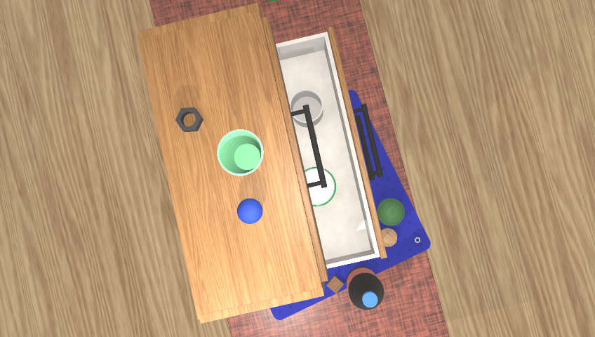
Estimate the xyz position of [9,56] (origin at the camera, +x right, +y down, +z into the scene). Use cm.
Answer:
(-111.1, -43.2, 247.9)

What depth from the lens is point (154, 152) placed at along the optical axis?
7.983ft

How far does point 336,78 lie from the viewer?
1.30m

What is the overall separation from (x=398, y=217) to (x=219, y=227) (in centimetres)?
56.5

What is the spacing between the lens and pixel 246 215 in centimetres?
105.0

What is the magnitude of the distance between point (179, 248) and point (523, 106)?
1386mm

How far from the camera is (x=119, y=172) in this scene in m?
2.44

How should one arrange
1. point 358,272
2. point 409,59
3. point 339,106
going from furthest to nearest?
1. point 409,59
2. point 358,272
3. point 339,106

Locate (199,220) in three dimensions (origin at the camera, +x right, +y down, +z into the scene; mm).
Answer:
(-167, 89, 1094)

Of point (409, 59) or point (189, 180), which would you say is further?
point (409, 59)

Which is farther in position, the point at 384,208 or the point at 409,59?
the point at 409,59

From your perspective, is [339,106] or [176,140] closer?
[176,140]

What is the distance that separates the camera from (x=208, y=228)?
1.09 meters

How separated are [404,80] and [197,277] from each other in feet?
5.01

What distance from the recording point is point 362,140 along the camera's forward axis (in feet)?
4.91

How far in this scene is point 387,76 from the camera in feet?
7.91

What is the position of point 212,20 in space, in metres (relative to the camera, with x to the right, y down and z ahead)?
(-0.148, -0.256, 1.112)

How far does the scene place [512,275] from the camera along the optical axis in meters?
2.35

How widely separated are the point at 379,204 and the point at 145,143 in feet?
3.92

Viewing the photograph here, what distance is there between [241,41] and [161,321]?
156.5 cm

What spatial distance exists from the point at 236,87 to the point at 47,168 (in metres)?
1.59

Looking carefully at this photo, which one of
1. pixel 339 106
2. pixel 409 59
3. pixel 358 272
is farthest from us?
pixel 409 59

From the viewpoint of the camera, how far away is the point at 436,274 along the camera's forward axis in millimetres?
2362
